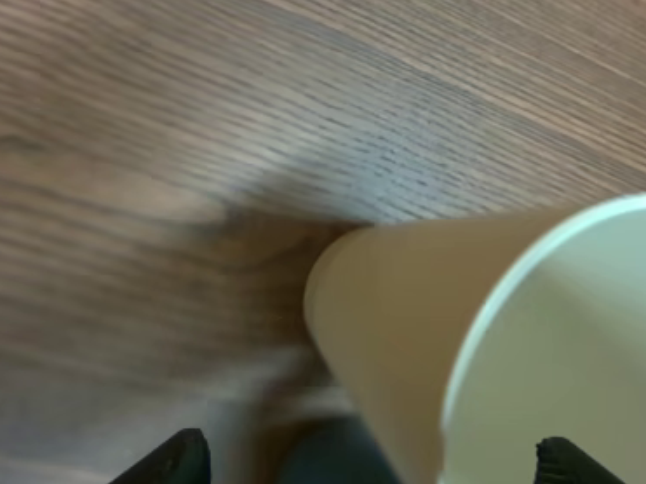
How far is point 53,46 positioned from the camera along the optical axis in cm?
23.2

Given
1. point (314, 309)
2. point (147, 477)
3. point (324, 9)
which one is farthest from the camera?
point (324, 9)

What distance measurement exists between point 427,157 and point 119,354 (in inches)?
6.38

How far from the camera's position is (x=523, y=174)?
28.0 centimetres

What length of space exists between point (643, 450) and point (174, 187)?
7.72 inches

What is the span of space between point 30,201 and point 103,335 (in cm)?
6.0

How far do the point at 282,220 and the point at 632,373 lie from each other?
153mm

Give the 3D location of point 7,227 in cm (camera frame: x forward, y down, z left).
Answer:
(23.1, -0.6, 12.1)

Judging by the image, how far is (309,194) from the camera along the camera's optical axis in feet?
0.842

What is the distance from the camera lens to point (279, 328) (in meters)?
0.256

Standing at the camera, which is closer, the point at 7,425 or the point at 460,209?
the point at 7,425

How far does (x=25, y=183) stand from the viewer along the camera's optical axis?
23.2 cm

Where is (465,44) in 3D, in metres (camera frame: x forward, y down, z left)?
(0.270, -0.096, -0.069)

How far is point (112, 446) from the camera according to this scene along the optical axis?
24.3 cm

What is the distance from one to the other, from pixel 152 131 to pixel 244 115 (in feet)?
0.126

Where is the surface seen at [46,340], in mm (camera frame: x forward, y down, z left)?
(236, 40, 110)

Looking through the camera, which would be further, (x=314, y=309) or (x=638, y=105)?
(x=638, y=105)

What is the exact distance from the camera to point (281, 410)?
0.847ft

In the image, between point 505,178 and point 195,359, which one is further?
point 505,178

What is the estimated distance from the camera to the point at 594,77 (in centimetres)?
28.7

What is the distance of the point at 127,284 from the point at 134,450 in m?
0.071

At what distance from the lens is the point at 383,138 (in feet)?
0.863

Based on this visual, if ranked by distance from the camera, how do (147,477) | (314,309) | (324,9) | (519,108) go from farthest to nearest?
(519,108)
(324,9)
(314,309)
(147,477)
